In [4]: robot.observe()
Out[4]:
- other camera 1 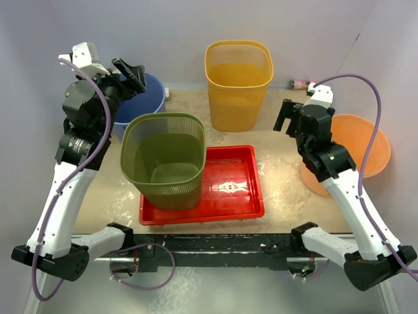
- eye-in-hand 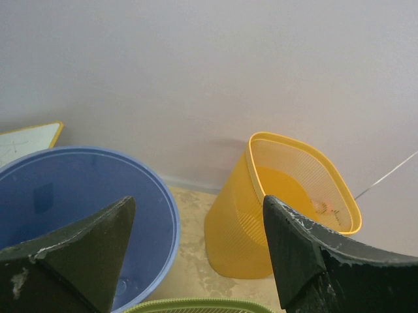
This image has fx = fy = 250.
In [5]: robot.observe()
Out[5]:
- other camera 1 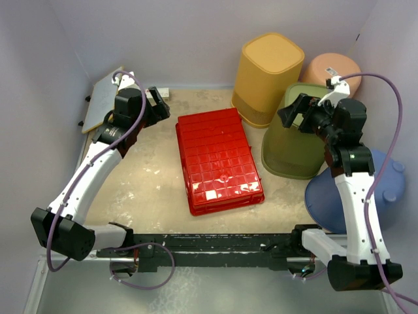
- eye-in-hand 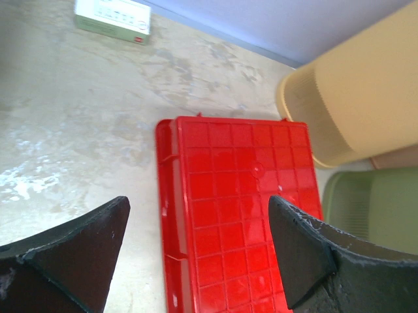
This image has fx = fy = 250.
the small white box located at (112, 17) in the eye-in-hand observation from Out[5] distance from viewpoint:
15.8 inches
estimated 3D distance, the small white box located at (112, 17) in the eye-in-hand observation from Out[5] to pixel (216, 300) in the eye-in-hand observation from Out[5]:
17.8 inches
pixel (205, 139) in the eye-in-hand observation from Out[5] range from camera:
15.1 inches
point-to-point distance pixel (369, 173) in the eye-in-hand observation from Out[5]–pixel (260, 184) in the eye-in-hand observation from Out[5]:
10.4 inches
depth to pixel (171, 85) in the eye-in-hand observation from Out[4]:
22.4 inches
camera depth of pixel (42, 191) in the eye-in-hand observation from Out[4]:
15.1 inches
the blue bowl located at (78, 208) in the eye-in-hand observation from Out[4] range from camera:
18.0 inches
